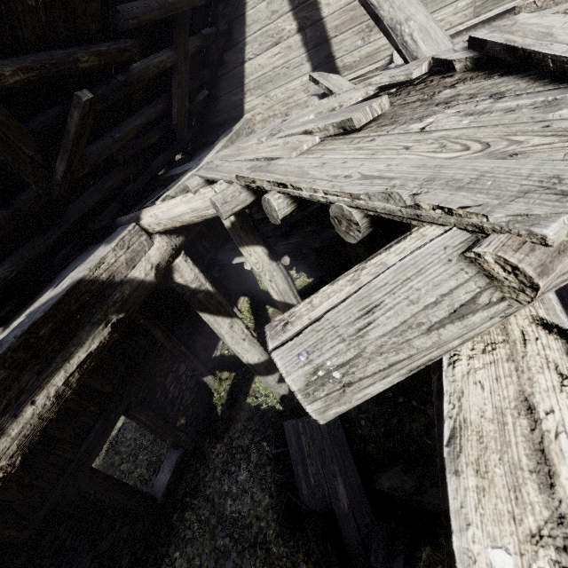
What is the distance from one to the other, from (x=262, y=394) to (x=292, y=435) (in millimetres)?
1456

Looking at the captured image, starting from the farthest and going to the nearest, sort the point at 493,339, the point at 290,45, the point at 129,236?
the point at 290,45 → the point at 129,236 → the point at 493,339

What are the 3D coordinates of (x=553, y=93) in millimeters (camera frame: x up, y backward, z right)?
(928, -1385, 1313)

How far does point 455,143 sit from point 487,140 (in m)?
0.14

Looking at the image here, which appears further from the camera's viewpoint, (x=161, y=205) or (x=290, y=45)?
(x=290, y=45)

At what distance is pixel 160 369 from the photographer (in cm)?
724

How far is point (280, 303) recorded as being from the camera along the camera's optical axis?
26.4 feet

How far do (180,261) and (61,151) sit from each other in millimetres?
2063

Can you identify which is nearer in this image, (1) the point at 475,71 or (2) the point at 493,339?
(2) the point at 493,339

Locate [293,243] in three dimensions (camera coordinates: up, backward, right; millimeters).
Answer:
(1110, -7809, 256)

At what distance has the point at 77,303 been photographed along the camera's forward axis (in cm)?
327

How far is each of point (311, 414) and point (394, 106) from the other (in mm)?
2581

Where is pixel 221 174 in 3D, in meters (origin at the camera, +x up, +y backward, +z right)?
(1.20, -3.11, -0.69)

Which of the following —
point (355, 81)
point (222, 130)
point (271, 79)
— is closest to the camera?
point (355, 81)

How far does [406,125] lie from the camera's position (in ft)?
6.20

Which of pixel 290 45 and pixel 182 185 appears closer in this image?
pixel 182 185

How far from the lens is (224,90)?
7.00 m

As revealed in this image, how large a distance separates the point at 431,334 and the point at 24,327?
3.67 metres

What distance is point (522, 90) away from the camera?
1573 millimetres

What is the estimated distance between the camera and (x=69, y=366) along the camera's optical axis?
3.09 m

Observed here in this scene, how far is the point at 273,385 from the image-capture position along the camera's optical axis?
7164mm

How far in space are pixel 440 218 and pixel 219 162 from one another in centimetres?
338

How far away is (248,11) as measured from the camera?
19.1 ft
